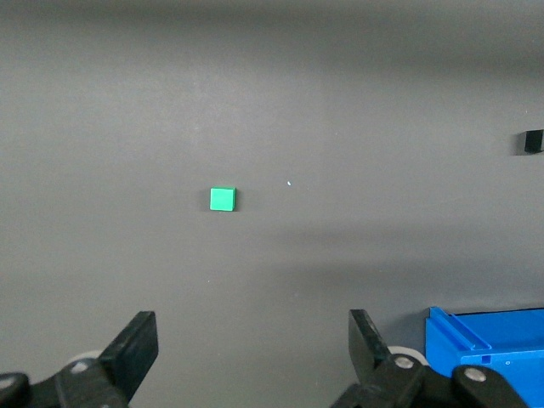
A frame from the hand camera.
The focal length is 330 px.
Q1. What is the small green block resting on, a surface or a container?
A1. Surface

Q2. How far is the green cube near (223, 200) located from the spot at (454, 361)? Use centimeters.
A2. 43.1 centimeters

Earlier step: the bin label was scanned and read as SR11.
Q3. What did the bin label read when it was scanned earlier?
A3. It read SR11.

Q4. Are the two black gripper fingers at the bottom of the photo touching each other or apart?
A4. The two black fingers are apart, with a wide gap between them.

Q5. depth from camera for the green cube near (223, 200)
Use centimeters.
A5. 54.9 centimeters

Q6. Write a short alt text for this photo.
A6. A robot's view of a plain grey surface with a few small objects and part of a plastic container at the edge.

Q7. depth check: the spot at (198, 260) vs the spot at (454, 361), which is farther
A7. the spot at (198, 260)

